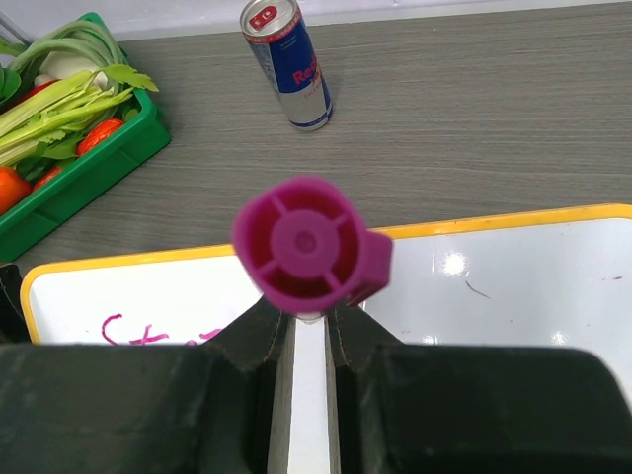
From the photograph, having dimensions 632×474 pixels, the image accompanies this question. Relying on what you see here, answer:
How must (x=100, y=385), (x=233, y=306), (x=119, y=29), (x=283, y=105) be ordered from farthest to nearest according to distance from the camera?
(x=119, y=29) > (x=283, y=105) > (x=233, y=306) > (x=100, y=385)

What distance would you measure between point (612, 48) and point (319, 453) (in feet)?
1.450

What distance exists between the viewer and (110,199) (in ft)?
1.552

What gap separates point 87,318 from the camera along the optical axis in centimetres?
23.3

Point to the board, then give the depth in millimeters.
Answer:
[493,286], 173 millimeters

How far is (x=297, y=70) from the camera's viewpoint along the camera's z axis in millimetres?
349

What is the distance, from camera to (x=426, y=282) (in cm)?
18.1

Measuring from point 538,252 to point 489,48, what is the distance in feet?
1.074

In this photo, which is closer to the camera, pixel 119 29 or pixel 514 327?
pixel 514 327

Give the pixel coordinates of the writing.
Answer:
(145,338)

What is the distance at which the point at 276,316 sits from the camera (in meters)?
0.099

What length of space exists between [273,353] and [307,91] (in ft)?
1.115

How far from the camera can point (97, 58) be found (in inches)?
17.66

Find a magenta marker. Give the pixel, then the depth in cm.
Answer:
(306, 245), 7.4 cm

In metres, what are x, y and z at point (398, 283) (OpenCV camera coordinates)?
(0.039, 0.023, 0.185)

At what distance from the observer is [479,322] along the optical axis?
176 mm

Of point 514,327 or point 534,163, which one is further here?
point 534,163

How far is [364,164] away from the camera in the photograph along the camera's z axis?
0.397m

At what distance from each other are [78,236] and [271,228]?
48.3 cm

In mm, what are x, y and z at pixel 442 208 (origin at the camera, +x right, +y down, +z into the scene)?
(117, -26, 359)
